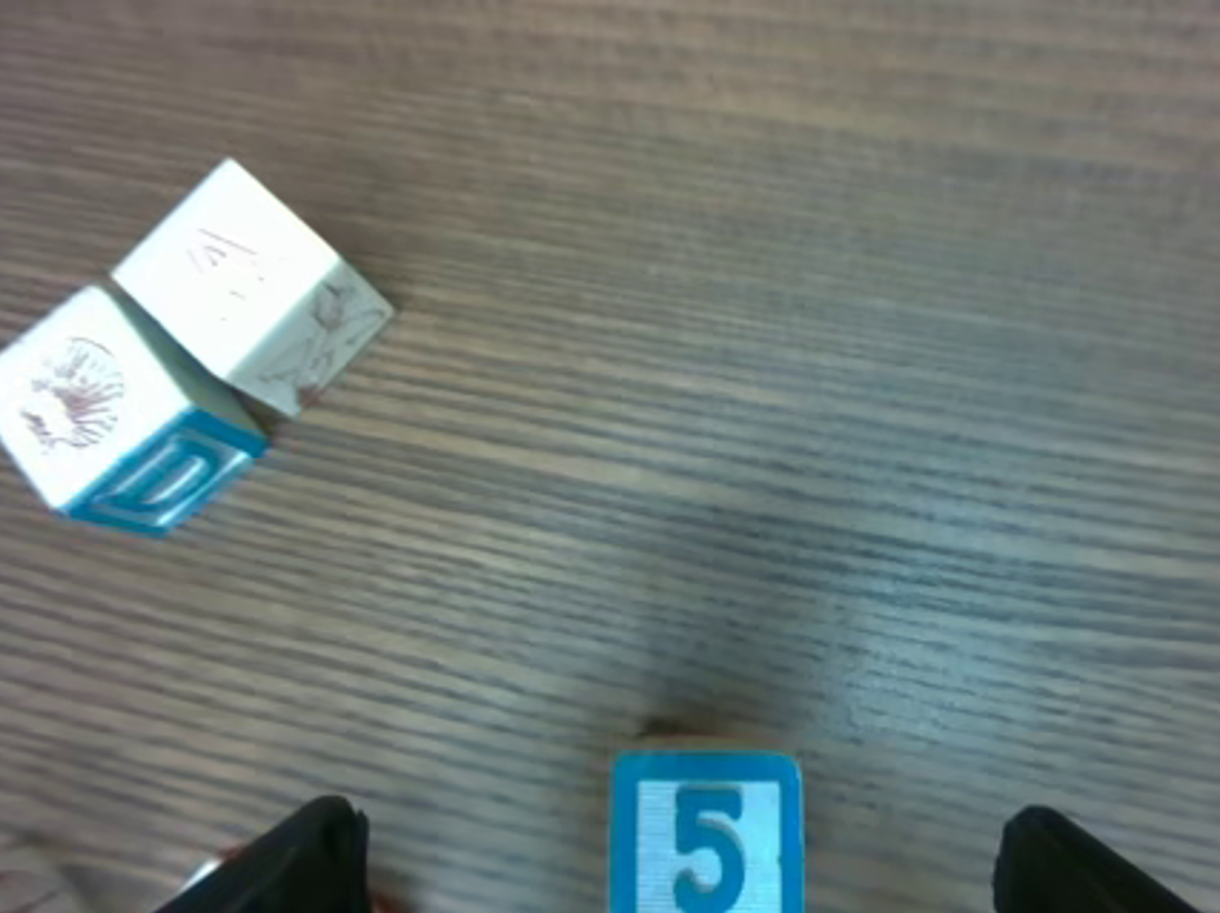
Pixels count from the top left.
Could you tell me the width of the blue-faced cube at <130, 433>?
A) 321 mm
B) 151 mm
C) 33 mm
D) 71 mm
C)
depth from camera for the blue-faced cube at <130, 433>
A) 73 mm
B) 33 mm
C) 160 mm
D) 15 mm
C)
